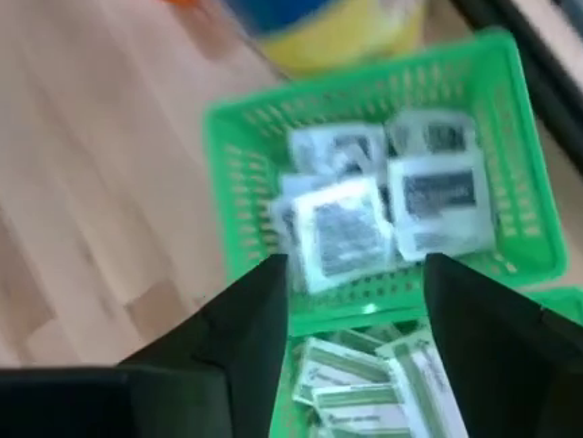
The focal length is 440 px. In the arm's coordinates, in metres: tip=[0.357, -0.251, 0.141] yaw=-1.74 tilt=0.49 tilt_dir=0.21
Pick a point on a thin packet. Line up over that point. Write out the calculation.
Thin packet: pixel (359, 410)
Spot straight below the gripper: (388, 250)
Offset right in the image ≈ -0.013 m
Offset up in the image ≈ -0.077 m
Image right, in the arm's axes = (cos(yaw), sin(yaw)) = (cos(-1.74), sin(-1.74)) = (-0.168, -0.986)
Image up, in the arm's axes = (-sin(yaw), cos(yaw)) = (0.986, -0.168)
Move = offset right × image right + offset up × image up = -0.013 × (-0.168, -0.986) + (-0.077) × (0.986, -0.168) = (-0.074, 0.026) m
Target = tip + move = (0.357, -0.251) + (-0.074, 0.026) = (0.283, -0.225) m
Distance to move = √((-0.074)² + 0.026²) = 0.078 m
Lined up to begin with (within 0.02 m)? 0.078 ≥ 0.02, so no
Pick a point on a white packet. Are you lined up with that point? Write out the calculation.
White packet: pixel (335, 365)
Spot straight below the gripper: (388, 250)
Offset right in the image ≈ -0.026 m
Offset up in the image ≈ -0.057 m
Image right, in the arm's axes = (cos(yaw), sin(yaw)) = (cos(-1.74), sin(-1.74)) = (-0.168, -0.986)
Image up, in the arm's axes = (-sin(yaw), cos(yaw)) = (0.986, -0.168)
Move = offset right × image right + offset up × image up = -0.026 × (-0.168, -0.986) + (-0.057) × (0.986, -0.168) = (-0.052, 0.035) m
Target = tip + move = (0.357, -0.251) + (-0.052, 0.035) = (0.305, -0.216) m
Distance to move = √((-0.052)² + 0.035²) = 0.063 m
Lined up (within 0.02 m)? 0.063 ≥ 0.02, so no
